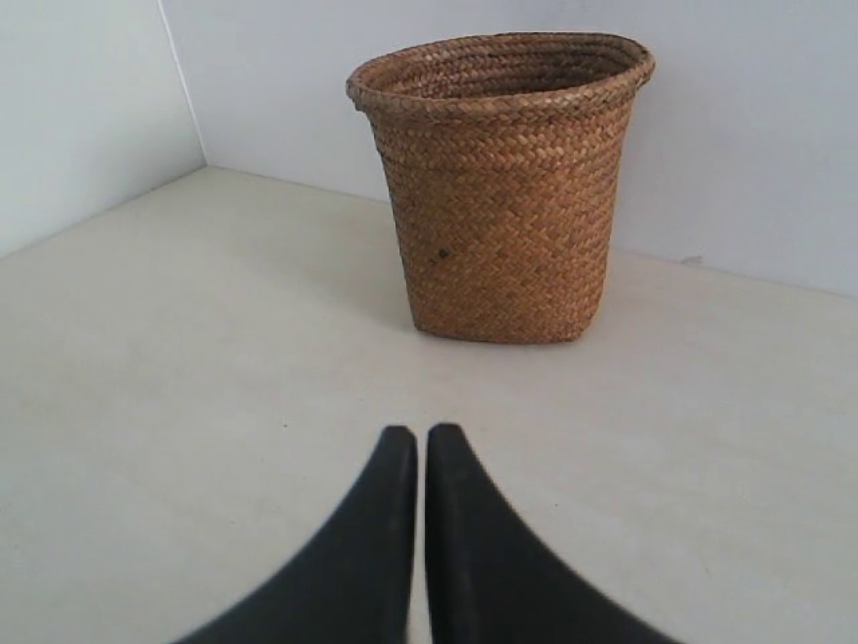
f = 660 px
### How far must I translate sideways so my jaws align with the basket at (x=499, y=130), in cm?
right 5.8cm

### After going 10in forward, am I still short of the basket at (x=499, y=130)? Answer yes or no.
yes

